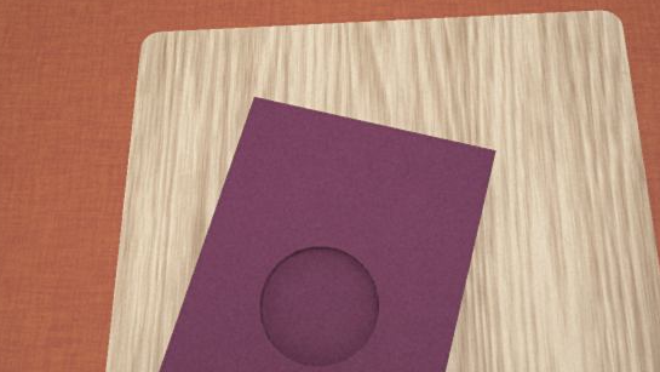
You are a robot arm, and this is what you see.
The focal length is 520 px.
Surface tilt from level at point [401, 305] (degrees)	0
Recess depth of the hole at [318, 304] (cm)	0.6
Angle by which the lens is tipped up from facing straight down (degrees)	20
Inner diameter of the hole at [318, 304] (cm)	4.9
